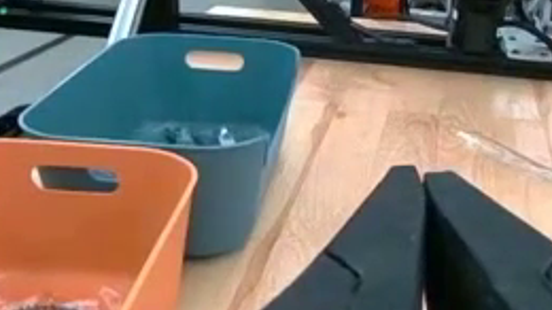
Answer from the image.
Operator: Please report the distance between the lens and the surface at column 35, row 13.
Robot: Maybe 85.2 cm.
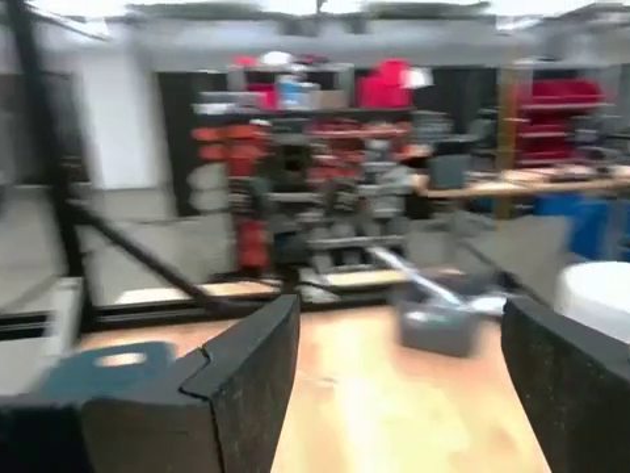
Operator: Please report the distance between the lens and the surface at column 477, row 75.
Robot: Maybe 454.4 cm.
